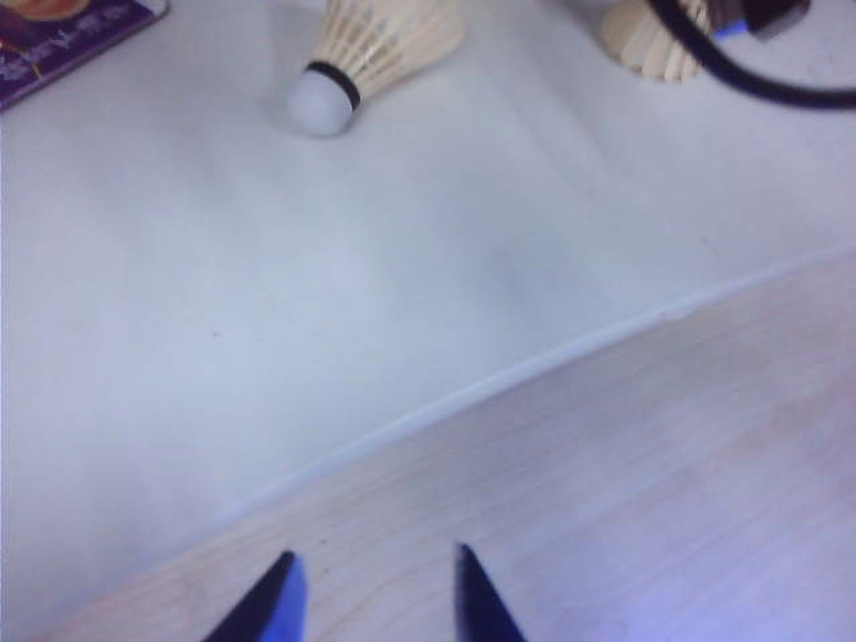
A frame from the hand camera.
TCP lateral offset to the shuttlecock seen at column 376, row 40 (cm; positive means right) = -1.9
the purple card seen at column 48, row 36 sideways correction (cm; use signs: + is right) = -16.1
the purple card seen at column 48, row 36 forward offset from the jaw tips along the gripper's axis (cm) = 22.1
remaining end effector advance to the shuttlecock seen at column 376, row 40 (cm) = 21.6
